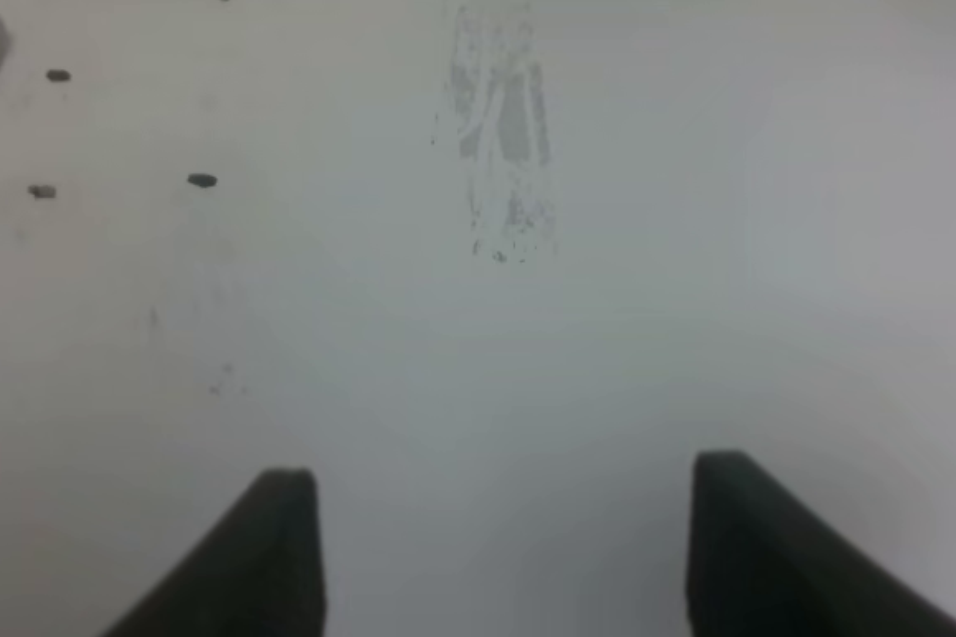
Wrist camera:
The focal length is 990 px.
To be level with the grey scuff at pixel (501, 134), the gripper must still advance 37cm.
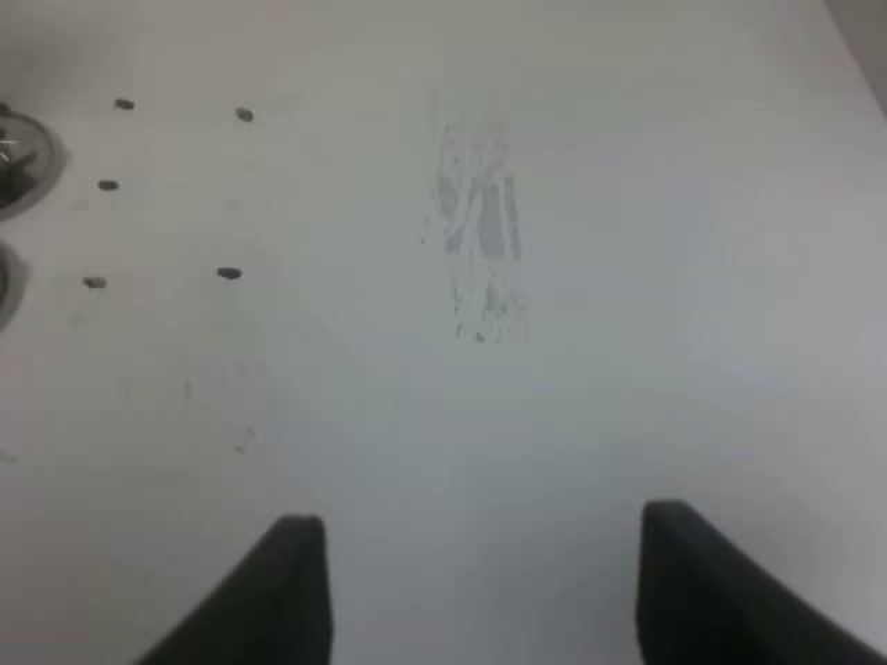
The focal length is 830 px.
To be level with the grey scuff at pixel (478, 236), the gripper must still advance 37cm.
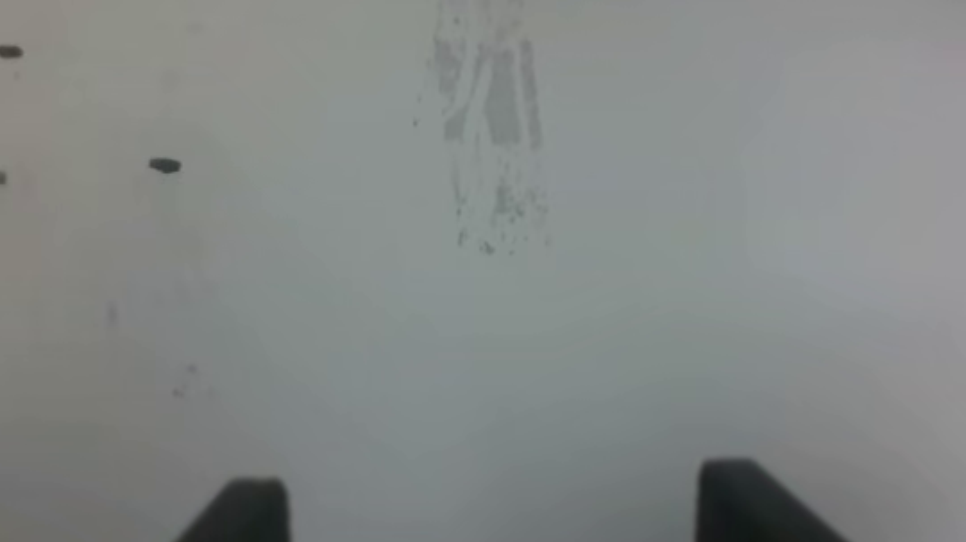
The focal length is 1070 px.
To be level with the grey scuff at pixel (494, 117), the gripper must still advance 37cm.
